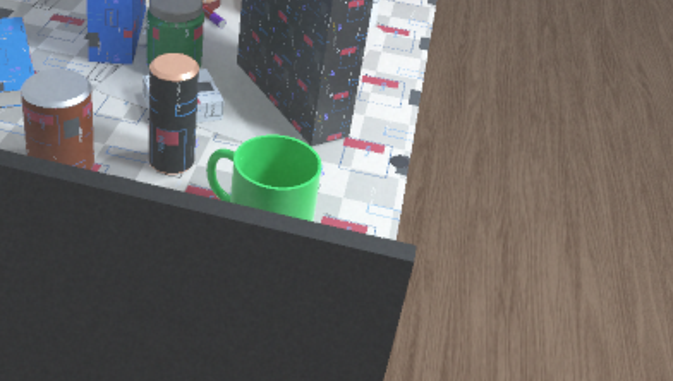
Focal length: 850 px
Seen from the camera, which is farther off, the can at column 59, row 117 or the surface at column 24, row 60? surface at column 24, row 60
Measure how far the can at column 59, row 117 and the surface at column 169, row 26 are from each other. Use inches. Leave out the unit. 9.8
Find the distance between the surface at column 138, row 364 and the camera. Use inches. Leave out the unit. 33.0
